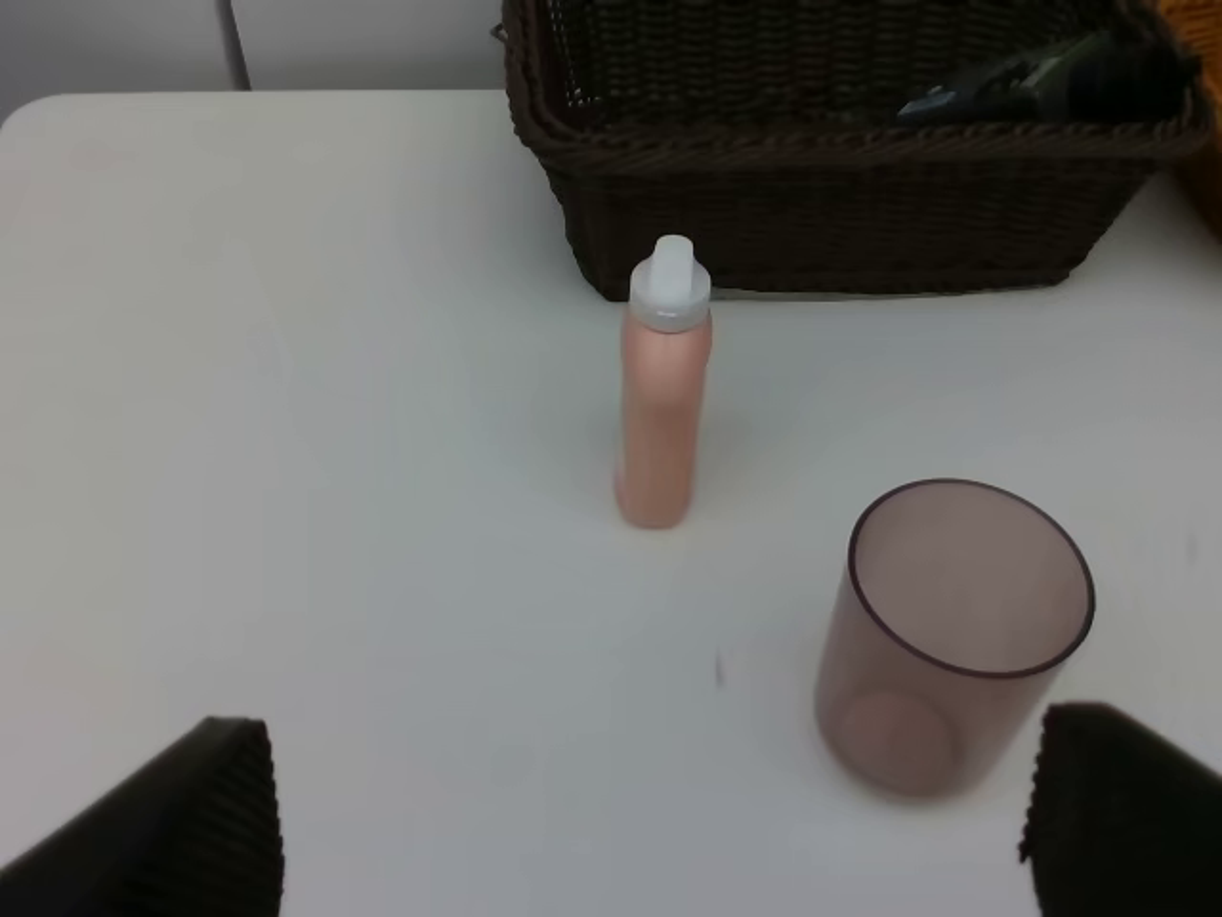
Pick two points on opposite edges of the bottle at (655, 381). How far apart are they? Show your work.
Real size ≈ 2.9 cm
Edge pixels: (623, 380), (703, 383)
Size in the image = √((703 - 623)² + (383 - 380)²) = 80 px
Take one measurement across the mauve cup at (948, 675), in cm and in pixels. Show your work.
Real size ≈ 10.7 cm
Edge pixels: (921, 796), (992, 487)
Size in the image = √((992 - 921)² + (796 - 487)²) = 317 px
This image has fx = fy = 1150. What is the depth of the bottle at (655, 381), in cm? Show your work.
Distance = focal length × real size / size in the image = 1150 × 2.9 / 80 = 41.7 cm
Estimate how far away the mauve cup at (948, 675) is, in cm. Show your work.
Distance = focal length × real size / size in the image = 1150 × 10.7 / 317 = 38.8 cm
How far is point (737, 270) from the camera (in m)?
0.541
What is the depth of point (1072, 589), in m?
0.347
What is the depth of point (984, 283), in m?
0.560
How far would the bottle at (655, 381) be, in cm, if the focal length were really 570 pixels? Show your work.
Distance = focal length × real size / size in the image = 570 × 2.9 / 80 = 20.7 cm
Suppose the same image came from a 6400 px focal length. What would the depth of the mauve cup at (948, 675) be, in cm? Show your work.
Distance = focal length × real size / size in the image = 6400 × 10.7 / 317 = 216.0 cm
